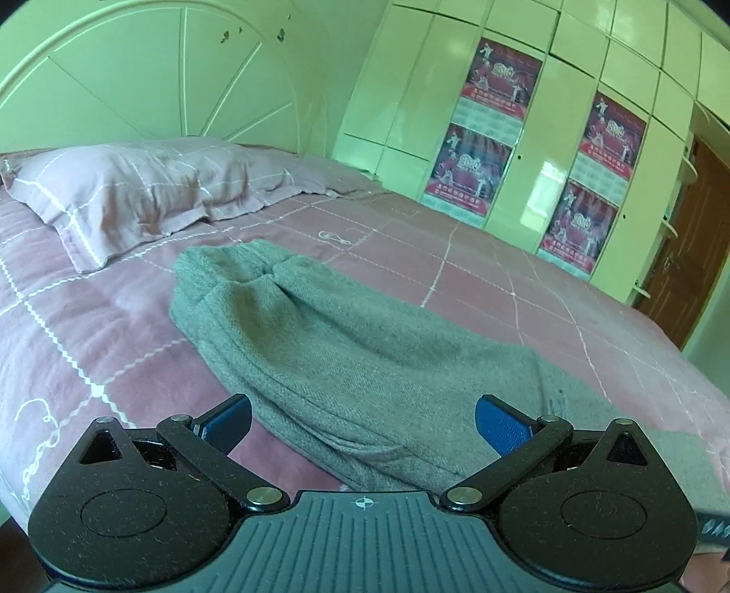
The depth at the wardrobe doors at pixel (555, 151) is sixty-four inches.
The depth at point (542, 273) is forty inches.
The depth at the posters at pixel (497, 78) is sixty inches.
The depth at point (307, 262) is twelve inches.
The depth at point (277, 183) is twenty-nine inches.
The depth at point (184, 72) is twenty-six inches.
